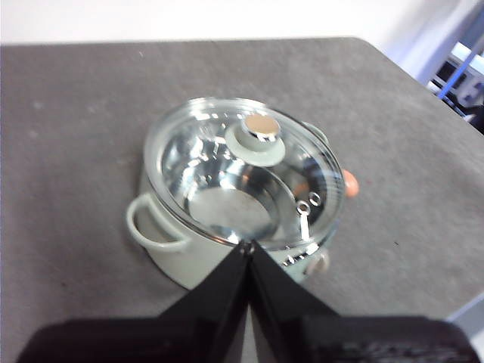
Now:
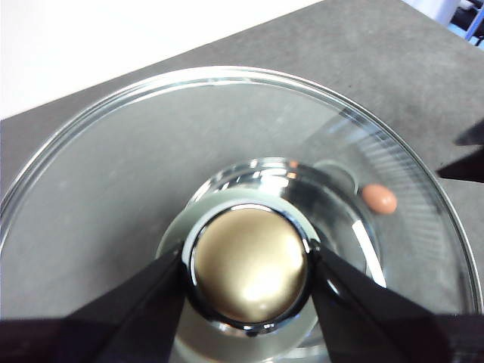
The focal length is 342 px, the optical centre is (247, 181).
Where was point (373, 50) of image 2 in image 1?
[354, 81]
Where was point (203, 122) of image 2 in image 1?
[193, 92]
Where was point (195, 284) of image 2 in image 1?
moved
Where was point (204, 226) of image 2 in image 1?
moved
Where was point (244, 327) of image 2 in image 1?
moved
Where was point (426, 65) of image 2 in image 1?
[397, 102]
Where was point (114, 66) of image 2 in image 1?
[120, 28]
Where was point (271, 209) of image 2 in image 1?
moved
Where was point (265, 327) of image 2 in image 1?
moved
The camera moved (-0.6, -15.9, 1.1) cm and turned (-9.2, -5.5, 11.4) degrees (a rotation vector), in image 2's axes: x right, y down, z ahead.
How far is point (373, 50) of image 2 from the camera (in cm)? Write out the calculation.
In image 1: (354, 81)
Lens distortion: small
Corrected for the turn = (354, 81) rotated by (9.2, 5.5, -11.4) degrees = (370, -12)
Parallax in y = -12 - 50 = -62 px
Pixels from centre = -12 - 181 = -193 px
Depth = (focal length * move down - pixels from centre * move ahead) / parallax = (342 * (-15.9) - (-193) * 1.1) / (-62) = (-5437.8 - (-212.3)) / (-62) = -5225.5 / (-62) = 84.3 cm
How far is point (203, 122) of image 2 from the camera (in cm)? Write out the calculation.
In image 1: (193, 92)
Lens distortion: small
Corrected for the turn = (193, 92) rotated by (9.2, 5.5, -11.4) degrees = (201, 42)
Parallax in y = 42 - 122 = -80 px
Pixels from centre = 42 - 181 = -139 px
Depth = (focal length * move down - pixels from centre * move ahead) / parallax = (342 * (-15.9) - (-139) * 1.1) / (-80) = (-5437.8 - (-152.9)) / (-80) = -5284.9 / (-80) = 66.1 cm
